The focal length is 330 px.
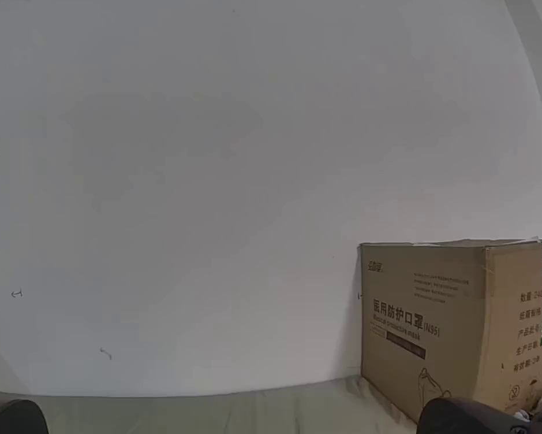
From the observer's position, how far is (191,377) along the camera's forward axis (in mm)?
1003

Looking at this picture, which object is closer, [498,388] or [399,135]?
[498,388]

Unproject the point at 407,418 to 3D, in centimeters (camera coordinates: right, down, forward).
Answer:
(40.6, 55.2, 76.3)

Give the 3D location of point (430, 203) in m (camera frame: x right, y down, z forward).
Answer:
(0.650, -0.064, 1.243)

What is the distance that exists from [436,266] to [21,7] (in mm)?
1844

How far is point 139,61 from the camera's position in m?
1.065

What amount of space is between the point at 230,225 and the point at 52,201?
0.633 metres

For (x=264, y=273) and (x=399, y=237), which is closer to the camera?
(x=264, y=273)

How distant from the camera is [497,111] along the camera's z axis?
138.3cm

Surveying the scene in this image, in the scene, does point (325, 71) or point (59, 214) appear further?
point (325, 71)

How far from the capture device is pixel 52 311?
36.54 inches

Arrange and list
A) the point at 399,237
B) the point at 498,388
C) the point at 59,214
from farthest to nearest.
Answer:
the point at 399,237, the point at 59,214, the point at 498,388

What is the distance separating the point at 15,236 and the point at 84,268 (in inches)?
11.95

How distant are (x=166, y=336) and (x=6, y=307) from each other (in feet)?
2.038

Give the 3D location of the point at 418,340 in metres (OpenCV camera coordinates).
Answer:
(0.410, 0.323, 0.797)

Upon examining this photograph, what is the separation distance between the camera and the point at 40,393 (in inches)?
34.60

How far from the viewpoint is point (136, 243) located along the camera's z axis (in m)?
1.012

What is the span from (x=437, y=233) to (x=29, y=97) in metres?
1.688

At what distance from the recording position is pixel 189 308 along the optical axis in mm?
1028

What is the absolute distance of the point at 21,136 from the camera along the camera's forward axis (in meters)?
0.952

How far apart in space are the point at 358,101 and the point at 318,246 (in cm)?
58.5

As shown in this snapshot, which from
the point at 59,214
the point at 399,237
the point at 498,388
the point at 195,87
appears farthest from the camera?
the point at 399,237

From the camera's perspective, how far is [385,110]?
1.236 metres
